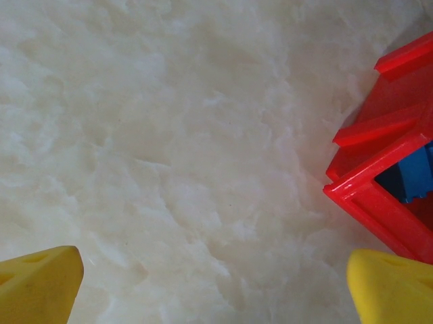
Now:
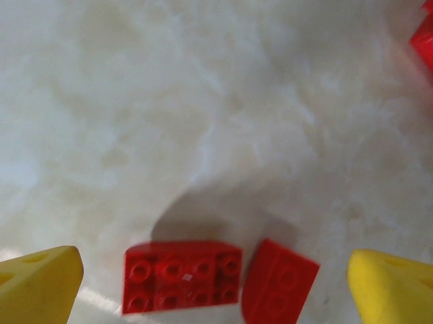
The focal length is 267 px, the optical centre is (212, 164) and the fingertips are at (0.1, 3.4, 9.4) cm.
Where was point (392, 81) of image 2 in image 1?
[312, 213]
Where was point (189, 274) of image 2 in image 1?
out of view
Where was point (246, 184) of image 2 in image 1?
out of view
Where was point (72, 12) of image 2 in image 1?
out of view
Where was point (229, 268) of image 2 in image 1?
out of view
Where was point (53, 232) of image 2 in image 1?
out of view
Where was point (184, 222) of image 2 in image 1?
out of view
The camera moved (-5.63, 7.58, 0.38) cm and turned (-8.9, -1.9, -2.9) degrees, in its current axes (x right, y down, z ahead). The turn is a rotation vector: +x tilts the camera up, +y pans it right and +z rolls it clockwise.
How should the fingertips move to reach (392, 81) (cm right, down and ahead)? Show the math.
Match in image 1: (312, 213)
Lens distortion: small
Corrected for the turn = (312, 213) rotated by (8.9, 1.9, 2.9) degrees = (319, 177)
Parallax in y = 177 - 81 = 96 px
Pixels from centre = 177 - 164 = 13 px
Depth = (focal length * move down - pixels from centre * move ahead) / parallax = (267 * 7.58 - 13 * 0.38) / 96 = (2023.86 - 4.94) / 96 = 2018.92 / 96 = 21.0 cm
Right of the camera ~ 14.4 cm
Down from the camera ~ -6.6 cm
From the fingertips = (right, down, depth) - fingertips = (14.4, -6.6, 21.0) - (0.1, 3.4, 9.4) = (14.3, -10.0, 11.6) cm
If I closed now, would that point be between the fingertips? no
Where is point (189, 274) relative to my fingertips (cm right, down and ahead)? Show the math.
Match in image 1: out of view, so can't triangulate
Depth by eye ~ 13.8 cm
Right of the camera = (x - centre x) * depth / focal length = (189 - 212) * 13.8 / 267 = -1.2 cm
Down from the camera = (y - centre y) * depth / focal length = (274 - 164) * 13.8 / 267 = 5.7 cm
From the fingertips = (right, down, depth) - fingertips = (-1.2, 5.7, 13.8) - (0.1, 3.4, 9.4) = (-1.3, 2.3, 4.4) cm
If I closed now, would that point be between the fingertips? no
